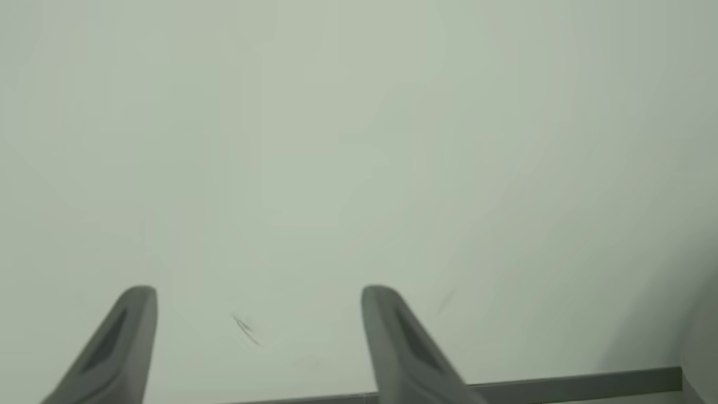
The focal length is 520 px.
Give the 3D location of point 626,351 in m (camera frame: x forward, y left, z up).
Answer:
(0.773, -0.365, -0.209)

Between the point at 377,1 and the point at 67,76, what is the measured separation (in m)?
0.304

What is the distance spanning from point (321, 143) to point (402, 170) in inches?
3.74

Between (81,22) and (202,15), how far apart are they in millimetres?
112

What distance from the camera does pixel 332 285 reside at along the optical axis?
632 millimetres

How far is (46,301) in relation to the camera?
1.842ft

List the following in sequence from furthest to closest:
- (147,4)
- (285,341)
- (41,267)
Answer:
1. (285,341)
2. (41,267)
3. (147,4)

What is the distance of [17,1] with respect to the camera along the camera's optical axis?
430 millimetres

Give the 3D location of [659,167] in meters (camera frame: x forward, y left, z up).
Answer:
(0.644, -0.333, 0.038)

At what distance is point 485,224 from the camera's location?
2.080ft

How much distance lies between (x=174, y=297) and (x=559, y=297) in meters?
0.485

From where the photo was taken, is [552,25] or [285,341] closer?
[552,25]

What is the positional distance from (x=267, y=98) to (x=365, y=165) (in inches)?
5.08

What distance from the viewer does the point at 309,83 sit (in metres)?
0.522

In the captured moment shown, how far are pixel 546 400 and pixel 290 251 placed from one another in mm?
441

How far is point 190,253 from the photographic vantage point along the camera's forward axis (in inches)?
22.65

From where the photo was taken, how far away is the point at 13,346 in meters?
0.579

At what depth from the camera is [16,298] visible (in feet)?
1.811

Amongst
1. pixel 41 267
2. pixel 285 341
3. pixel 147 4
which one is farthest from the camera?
pixel 285 341

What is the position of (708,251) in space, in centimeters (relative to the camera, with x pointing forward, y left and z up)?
(71.6, -43.3, -6.4)

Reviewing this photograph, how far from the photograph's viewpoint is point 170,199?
54.2cm

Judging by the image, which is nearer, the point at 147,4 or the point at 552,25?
the point at 147,4
